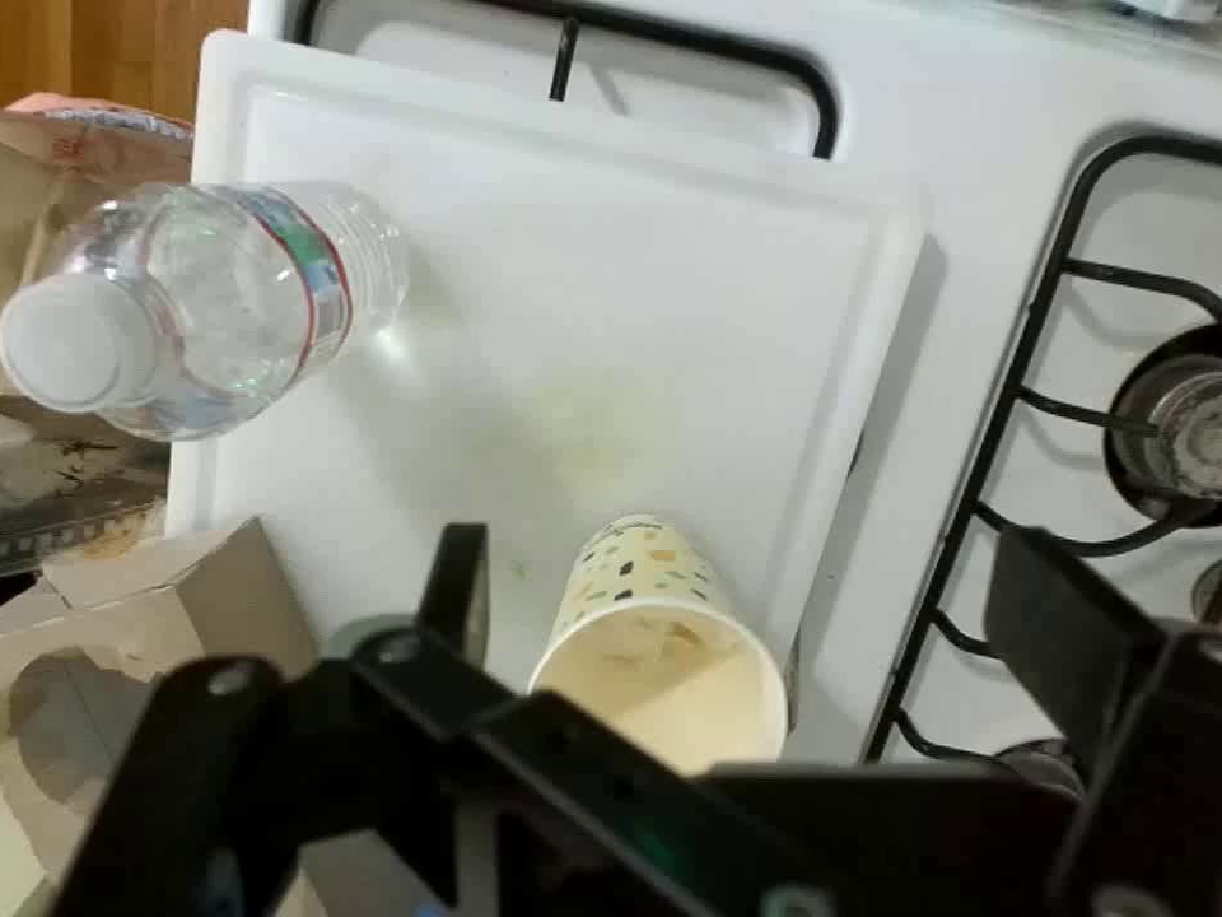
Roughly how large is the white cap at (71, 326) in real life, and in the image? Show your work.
Actual span ≈ 2.8 cm
Edges: (57, 275), (95, 408)
Span in the image = sqrt((95 - 57)^2 + (408 - 275)^2) = 138 px
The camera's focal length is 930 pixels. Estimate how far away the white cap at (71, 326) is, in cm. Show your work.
Depth = focal length * actual span / span in the image = 930 * 2.8 / 138 = 18.9 cm
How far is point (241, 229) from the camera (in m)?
0.23
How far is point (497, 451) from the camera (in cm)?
40.0
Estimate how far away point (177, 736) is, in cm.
9.8
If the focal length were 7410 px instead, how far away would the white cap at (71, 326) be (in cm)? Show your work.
Depth = focal length * actual span / span in the image = 7410 * 2.8 / 138 = 150.3 cm
